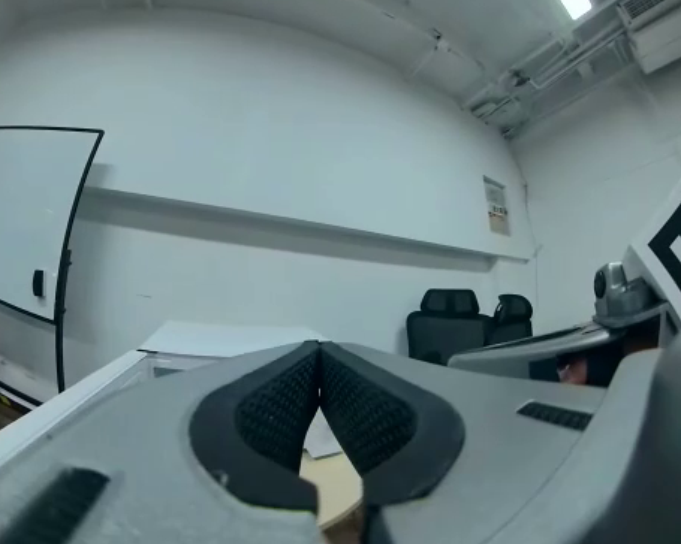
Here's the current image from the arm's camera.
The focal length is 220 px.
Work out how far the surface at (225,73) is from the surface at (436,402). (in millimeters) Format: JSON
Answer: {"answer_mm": 1675}
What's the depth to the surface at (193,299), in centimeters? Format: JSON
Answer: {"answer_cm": 102.9}
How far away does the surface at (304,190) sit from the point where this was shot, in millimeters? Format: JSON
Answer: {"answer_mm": 1133}
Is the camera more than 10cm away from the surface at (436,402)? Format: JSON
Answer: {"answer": false}
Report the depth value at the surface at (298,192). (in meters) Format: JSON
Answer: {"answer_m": 1.120}
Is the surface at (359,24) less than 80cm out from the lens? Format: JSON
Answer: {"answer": false}
